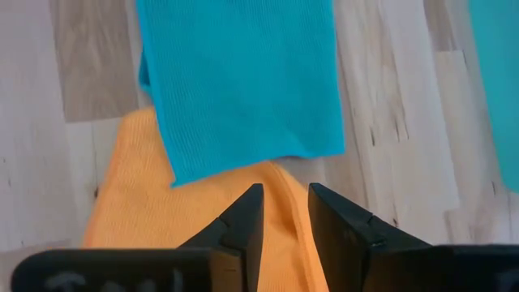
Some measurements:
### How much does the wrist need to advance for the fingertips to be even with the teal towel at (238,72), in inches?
4.0 in

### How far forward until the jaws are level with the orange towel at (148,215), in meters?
0.050 m

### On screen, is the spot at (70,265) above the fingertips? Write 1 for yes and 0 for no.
0

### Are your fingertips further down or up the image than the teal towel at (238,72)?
Down

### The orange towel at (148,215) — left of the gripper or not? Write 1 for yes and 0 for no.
1

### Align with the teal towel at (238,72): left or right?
Left

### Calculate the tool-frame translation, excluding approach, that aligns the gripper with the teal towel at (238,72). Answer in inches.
1.1 in left, 1.6 in up

